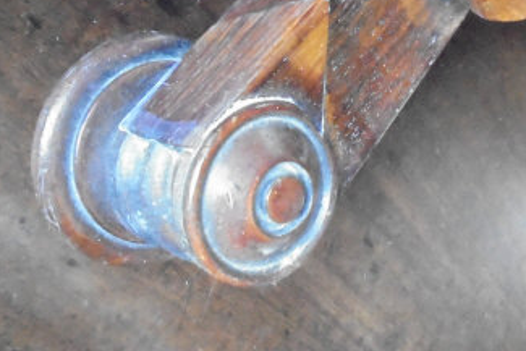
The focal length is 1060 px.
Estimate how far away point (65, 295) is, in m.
0.410
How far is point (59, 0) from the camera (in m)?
0.403
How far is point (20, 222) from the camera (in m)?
0.397
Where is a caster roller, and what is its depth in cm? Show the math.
Location: (178, 186)
Opposite edges: (39, 122), (324, 222)
Span in pixels = √((324 - 39)² + (222 - 122)²) = 302 px
Real span ≈ 9.9 cm
Depth = focal length · real span / span in pixels = 1060 · 9.9 / 302 = 34.7 cm
